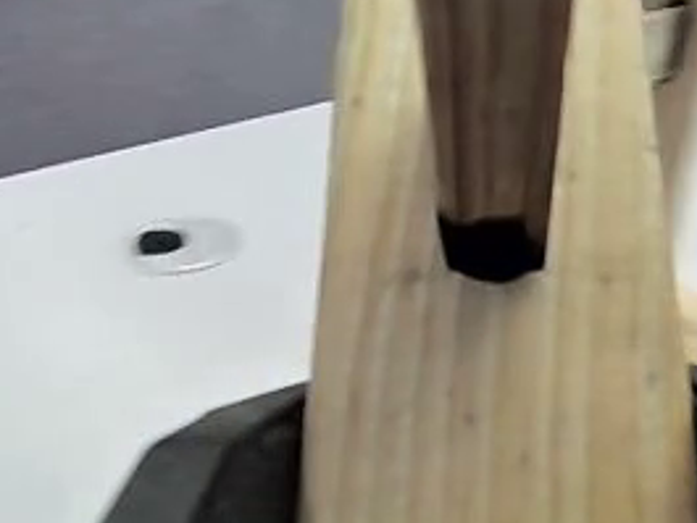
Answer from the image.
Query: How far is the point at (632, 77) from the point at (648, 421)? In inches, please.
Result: about 1.8 in
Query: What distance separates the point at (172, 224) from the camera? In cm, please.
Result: about 48.4 cm
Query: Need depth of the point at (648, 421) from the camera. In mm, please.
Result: about 76 mm
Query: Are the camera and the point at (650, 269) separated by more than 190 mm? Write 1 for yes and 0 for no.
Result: 0
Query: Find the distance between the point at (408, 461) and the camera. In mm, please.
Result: about 76 mm
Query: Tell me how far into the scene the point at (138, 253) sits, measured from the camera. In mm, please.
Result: about 458 mm
